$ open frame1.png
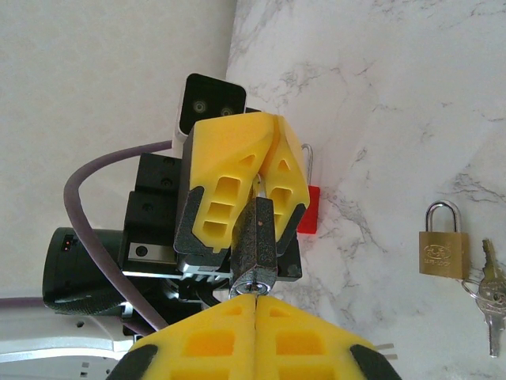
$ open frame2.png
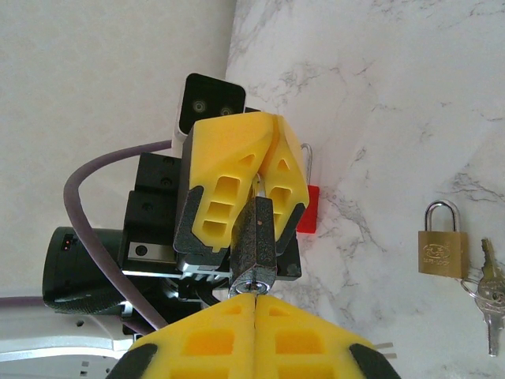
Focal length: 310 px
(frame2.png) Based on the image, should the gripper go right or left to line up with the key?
right
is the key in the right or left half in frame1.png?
right
